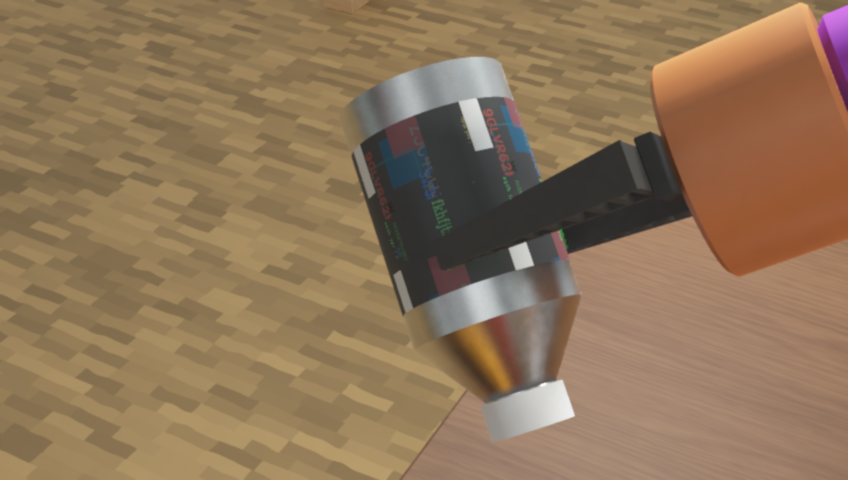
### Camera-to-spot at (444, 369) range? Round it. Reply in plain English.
It's roughly 40 cm from the lens.

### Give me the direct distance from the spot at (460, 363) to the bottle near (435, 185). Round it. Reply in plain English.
That's roughly 6 cm.

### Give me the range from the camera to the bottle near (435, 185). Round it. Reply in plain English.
It's about 39 cm away.

